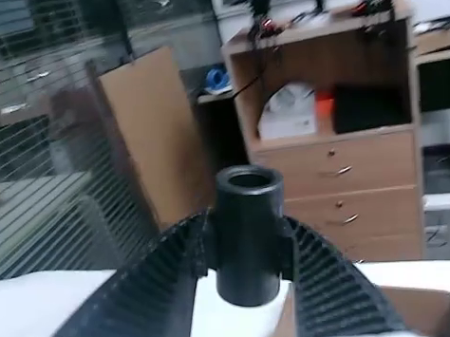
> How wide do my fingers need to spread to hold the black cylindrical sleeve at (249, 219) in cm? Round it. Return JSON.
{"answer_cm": 2}
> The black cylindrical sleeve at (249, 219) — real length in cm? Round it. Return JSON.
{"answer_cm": 5}
